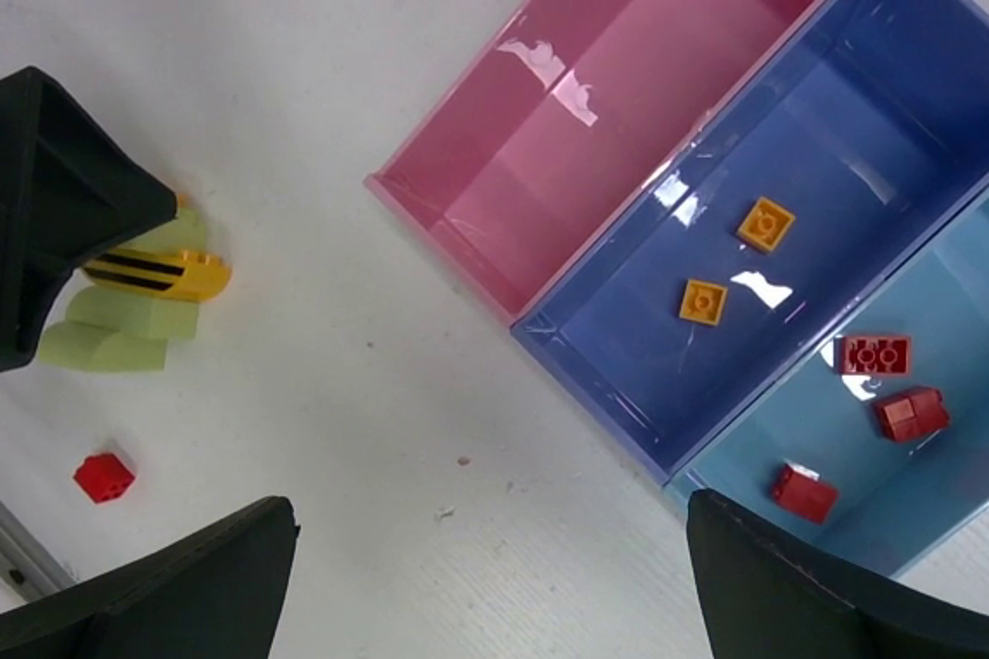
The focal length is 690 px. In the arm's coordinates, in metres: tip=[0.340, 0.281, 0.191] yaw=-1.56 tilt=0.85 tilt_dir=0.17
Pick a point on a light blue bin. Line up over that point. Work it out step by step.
Light blue bin: pixel (977, 301)
Where the gripper would land: (571, 447)
Gap right in the image ≈ 0.163 m
Gap up in the image ≈ 0.057 m
Image right, in the arm's axes = (cos(yaw), sin(yaw)) = (cos(-1.56), sin(-1.56)) = (0.011, -1.000)
Image up, in the arm's axes = (-sin(yaw), cos(yaw)) = (1.000, 0.011)
Move = gap right × image right + gap up × image up = 0.163 × (0.011, -1.000) + 0.057 × (1.000, 0.011) = (0.059, -0.162) m
Goal = tip + move = (0.340, 0.281) + (0.059, -0.162) = (0.399, 0.119) m
Distance to move = √(0.059² + (-0.162)²) = 0.172 m
Already lined up (within 0.02 m)? 0.172 ≥ 0.02, so no
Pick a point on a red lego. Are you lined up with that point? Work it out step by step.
Red lego: pixel (101, 476)
Where the gripper would land: (571, 447)
Gap right in the image ≈ -0.239 m
Gap up in the image ≈ -0.014 m
Image right, in the arm's axes = (cos(yaw), sin(yaw)) = (cos(-1.56), sin(-1.56)) = (0.011, -1.000)
Image up, in the arm's axes = (-sin(yaw), cos(yaw)) = (1.000, 0.011)
Move = gap right × image right + gap up × image up = -0.239 × (0.011, -1.000) + (-0.014) × (1.000, 0.011) = (-0.017, 0.239) m
Goal = tip + move = (0.340, 0.281) + (-0.017, 0.239) = (0.323, 0.520) m
Distance to move = √((-0.017)² + 0.239²) = 0.240 m
Lined up (within 0.02 m)? 0.240 ≥ 0.02, so no
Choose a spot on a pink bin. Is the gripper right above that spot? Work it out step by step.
Pink bin: pixel (585, 94)
Where the gripper would land: (571, 447)
Gap right in the image ≈ 0.010 m
Gap up in the image ≈ 0.151 m
Image right, in the arm's axes = (cos(yaw), sin(yaw)) = (cos(-1.56), sin(-1.56)) = (0.011, -1.000)
Image up, in the arm's axes = (-sin(yaw), cos(yaw)) = (1.000, 0.011)
Move = gap right × image right + gap up × image up = 0.010 × (0.011, -1.000) + 0.151 × (1.000, 0.011) = (0.151, -0.008) m
Goal = tip + move = (0.340, 0.281) + (0.151, -0.008) = (0.491, 0.273) m
Distance to move = √(0.151² + (-0.008)²) = 0.151 m
Lined up (within 0.02 m)? 0.151 ≥ 0.02, so no
